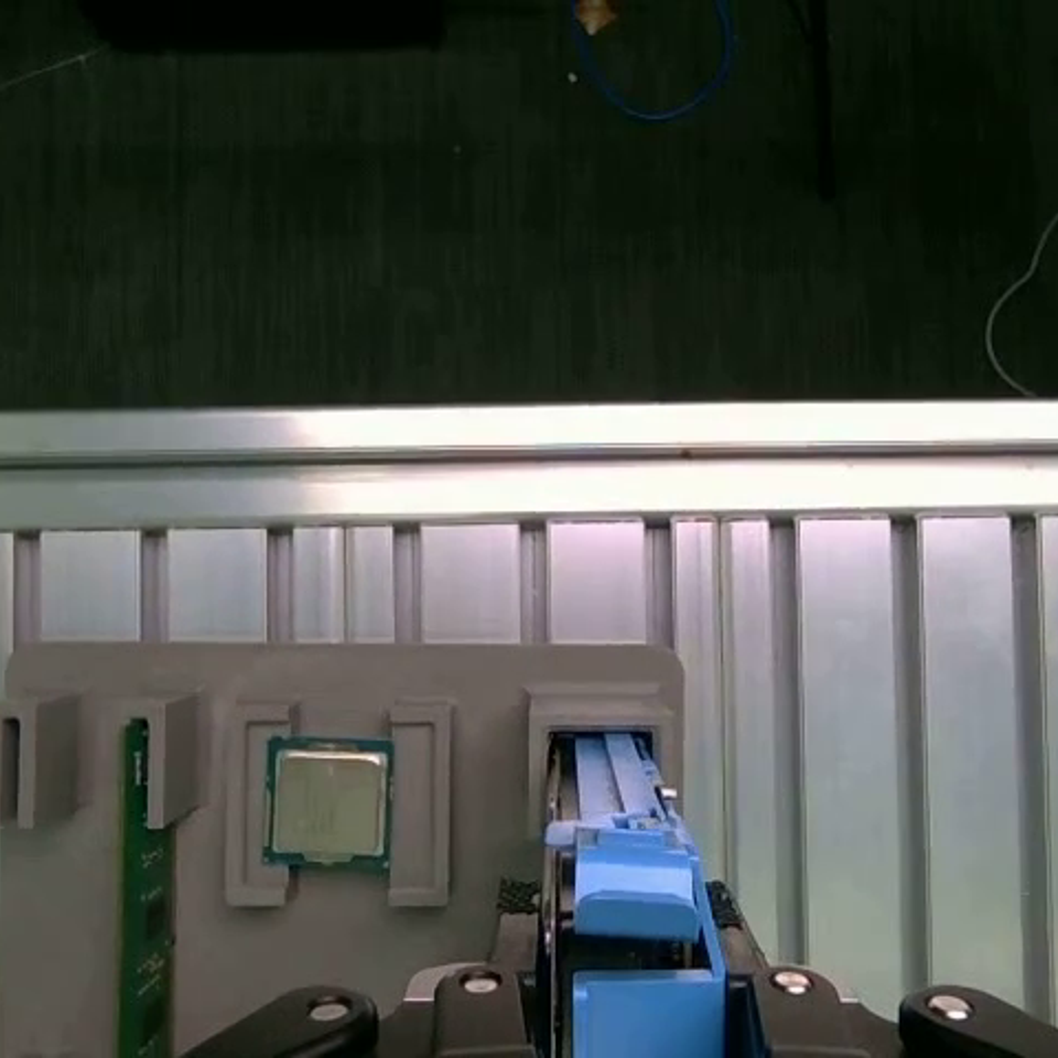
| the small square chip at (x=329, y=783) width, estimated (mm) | 35 |
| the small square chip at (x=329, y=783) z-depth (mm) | 250 |
